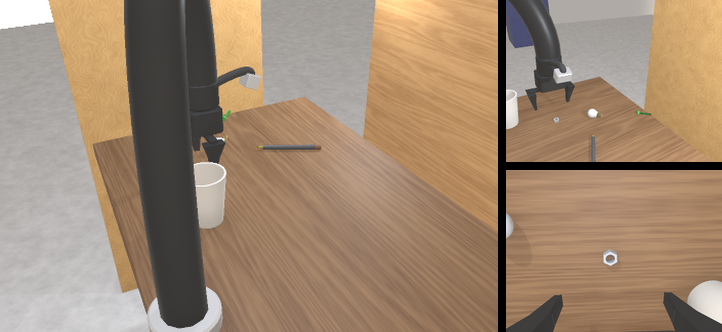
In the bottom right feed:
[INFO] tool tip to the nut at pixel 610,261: 0.040 m.
